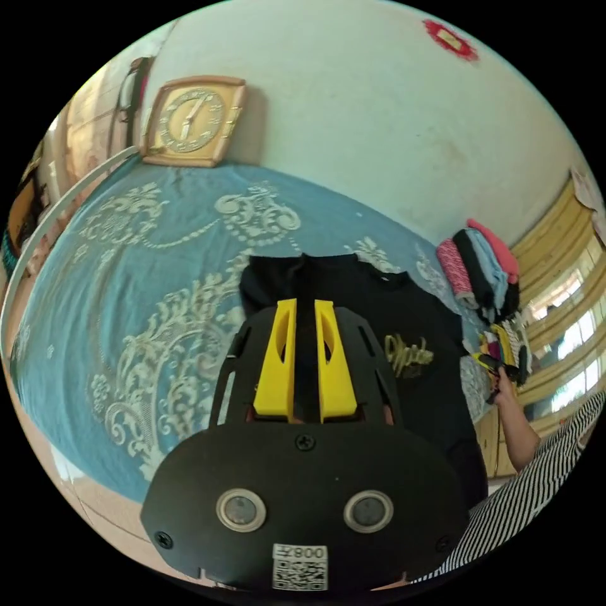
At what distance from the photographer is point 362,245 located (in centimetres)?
52.3

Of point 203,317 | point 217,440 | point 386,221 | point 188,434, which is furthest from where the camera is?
point 386,221

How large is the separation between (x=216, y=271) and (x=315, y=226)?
12.23 inches

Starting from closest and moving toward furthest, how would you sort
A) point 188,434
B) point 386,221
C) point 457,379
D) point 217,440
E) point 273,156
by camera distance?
1. point 217,440
2. point 188,434
3. point 457,379
4. point 273,156
5. point 386,221

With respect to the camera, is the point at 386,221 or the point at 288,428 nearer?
the point at 288,428

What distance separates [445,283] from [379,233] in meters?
0.44

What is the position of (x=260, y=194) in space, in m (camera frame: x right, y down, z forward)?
(-0.140, -0.348, 0.463)

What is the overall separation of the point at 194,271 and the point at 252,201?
0.936ft

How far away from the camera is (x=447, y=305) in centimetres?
60.2

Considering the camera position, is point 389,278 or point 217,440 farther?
point 389,278

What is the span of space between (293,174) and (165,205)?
20.05 inches

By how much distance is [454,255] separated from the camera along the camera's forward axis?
694mm

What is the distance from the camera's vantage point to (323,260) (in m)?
0.42

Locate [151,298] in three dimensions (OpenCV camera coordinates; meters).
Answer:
(-0.259, -0.017, 0.229)

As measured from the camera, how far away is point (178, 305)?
0.24 metres

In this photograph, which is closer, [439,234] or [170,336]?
[170,336]

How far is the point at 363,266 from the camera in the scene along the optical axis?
18.34 inches

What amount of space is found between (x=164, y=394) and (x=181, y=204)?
0.43 m

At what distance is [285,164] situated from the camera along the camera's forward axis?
1.858ft

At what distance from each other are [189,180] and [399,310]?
28.94 inches

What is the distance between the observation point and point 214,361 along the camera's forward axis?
0.23m

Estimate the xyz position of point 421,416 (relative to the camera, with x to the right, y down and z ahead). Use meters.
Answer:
(0.264, 0.247, 0.312)

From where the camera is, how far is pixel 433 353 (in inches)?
16.24
